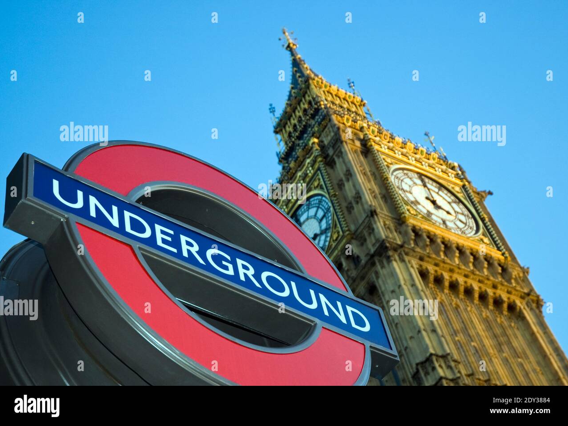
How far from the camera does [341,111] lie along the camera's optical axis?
47132 mm

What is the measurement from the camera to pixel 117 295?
552 cm

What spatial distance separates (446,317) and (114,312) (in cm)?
3188

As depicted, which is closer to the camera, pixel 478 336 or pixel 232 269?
pixel 232 269

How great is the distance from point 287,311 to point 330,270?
1.44 meters

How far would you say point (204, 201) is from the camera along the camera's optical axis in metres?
7.73

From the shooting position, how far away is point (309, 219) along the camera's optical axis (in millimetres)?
43378

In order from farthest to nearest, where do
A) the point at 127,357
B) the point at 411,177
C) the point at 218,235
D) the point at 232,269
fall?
the point at 411,177 → the point at 218,235 → the point at 232,269 → the point at 127,357

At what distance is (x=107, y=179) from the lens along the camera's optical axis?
6.79 m

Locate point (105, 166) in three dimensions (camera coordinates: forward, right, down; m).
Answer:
(6.90, -1.44, -0.37)

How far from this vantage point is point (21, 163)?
6027mm

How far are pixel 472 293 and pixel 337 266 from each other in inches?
246

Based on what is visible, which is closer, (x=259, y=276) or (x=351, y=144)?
(x=259, y=276)

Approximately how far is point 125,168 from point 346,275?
105ft

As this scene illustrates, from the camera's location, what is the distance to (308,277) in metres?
7.43

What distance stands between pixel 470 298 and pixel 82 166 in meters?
34.0

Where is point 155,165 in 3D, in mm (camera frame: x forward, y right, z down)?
(7408, -1116, -412)

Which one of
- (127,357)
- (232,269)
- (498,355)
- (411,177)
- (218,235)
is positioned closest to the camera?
(127,357)

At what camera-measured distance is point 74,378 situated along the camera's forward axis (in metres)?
6.14

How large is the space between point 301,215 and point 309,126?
6233 millimetres

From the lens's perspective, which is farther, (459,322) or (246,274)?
(459,322)

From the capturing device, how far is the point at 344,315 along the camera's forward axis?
24.2ft
